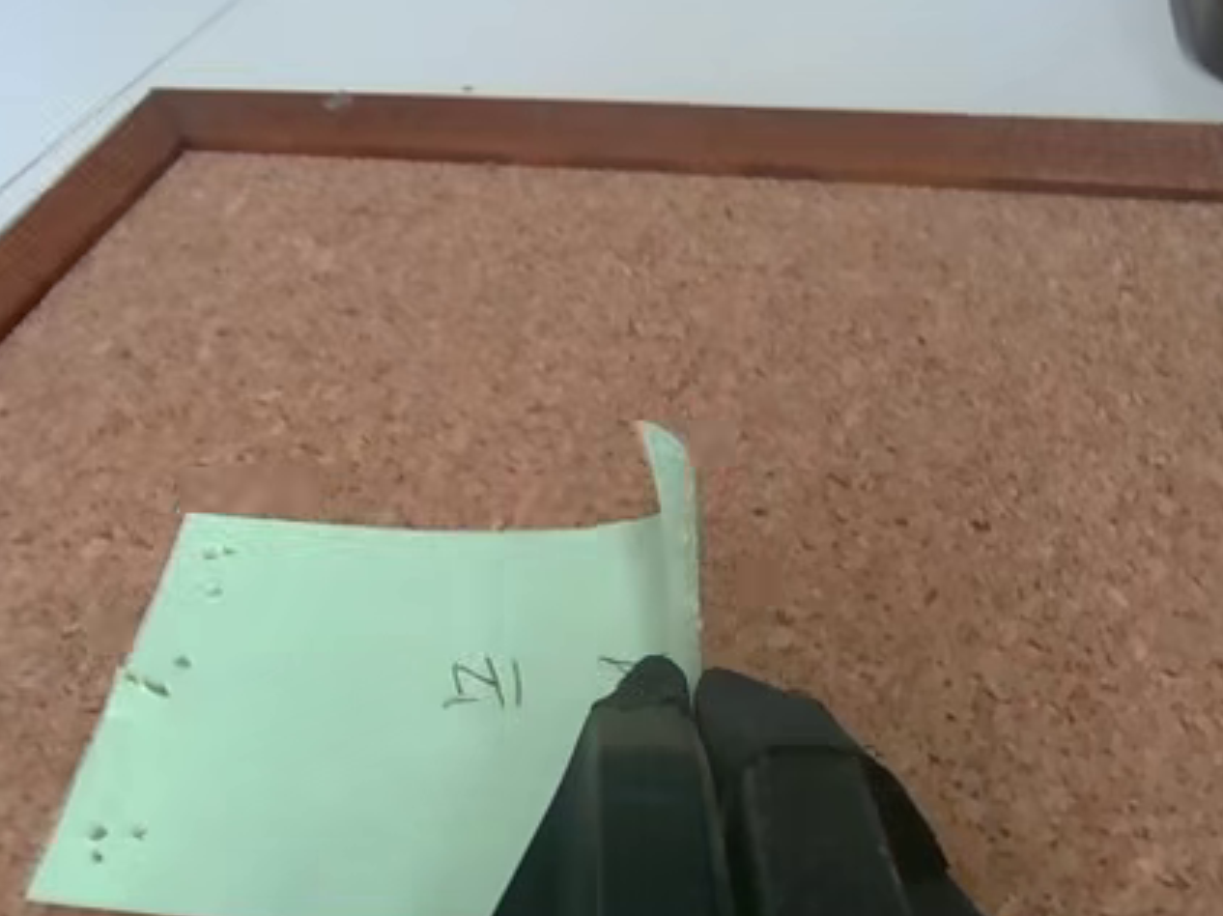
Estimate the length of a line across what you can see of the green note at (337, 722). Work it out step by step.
Real size ≈ 6.5 cm
Opposite edges: (77, 776), (696, 650)
Size in pixels = sqrt((696 - 77)^2 + (776 - 650)^2) = 632 px
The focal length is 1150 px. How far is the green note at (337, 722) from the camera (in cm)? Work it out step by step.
Distance = focal length * real size / size in pixels = 1150 * 6.5 / 632 = 11.8 cm
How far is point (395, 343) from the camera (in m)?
0.161
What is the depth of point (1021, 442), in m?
0.134
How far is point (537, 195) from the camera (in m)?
0.183
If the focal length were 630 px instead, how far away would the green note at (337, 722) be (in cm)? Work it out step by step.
Distance = focal length * real size / size in pixels = 630 * 6.5 / 632 = 6.5 cm
